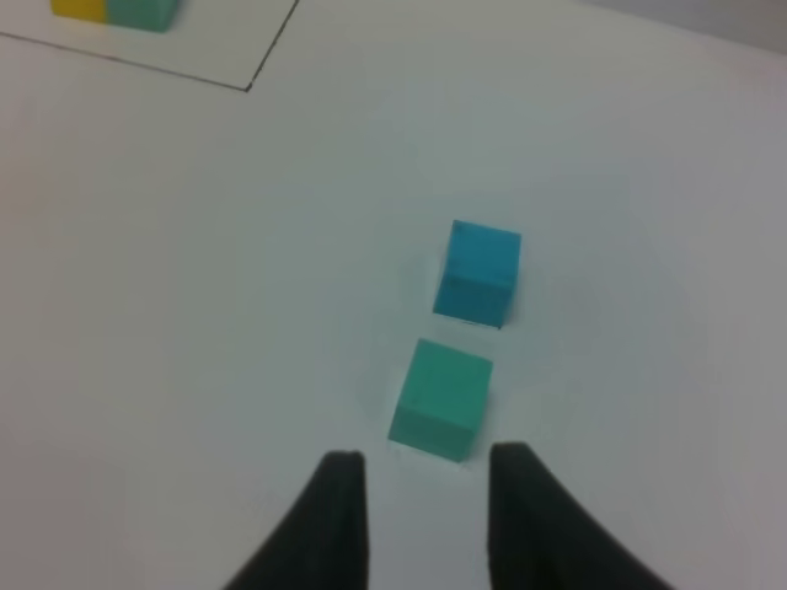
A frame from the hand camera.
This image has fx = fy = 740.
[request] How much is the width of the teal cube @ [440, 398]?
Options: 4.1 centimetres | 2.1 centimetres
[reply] 4.1 centimetres
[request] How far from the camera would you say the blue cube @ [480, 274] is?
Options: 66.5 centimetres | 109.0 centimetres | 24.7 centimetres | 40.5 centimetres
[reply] 40.5 centimetres
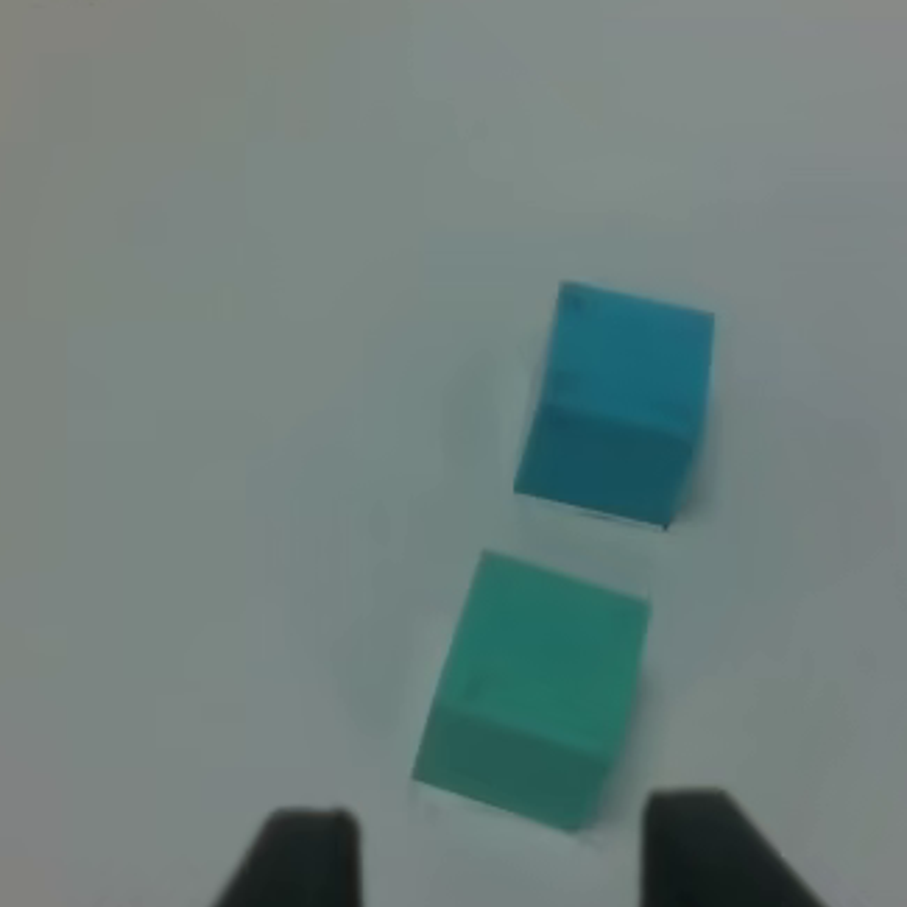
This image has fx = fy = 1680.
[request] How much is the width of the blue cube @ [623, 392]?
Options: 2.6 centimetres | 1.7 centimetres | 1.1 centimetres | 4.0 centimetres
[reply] 4.0 centimetres
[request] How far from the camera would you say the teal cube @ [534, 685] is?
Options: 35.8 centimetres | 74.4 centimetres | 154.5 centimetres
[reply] 35.8 centimetres
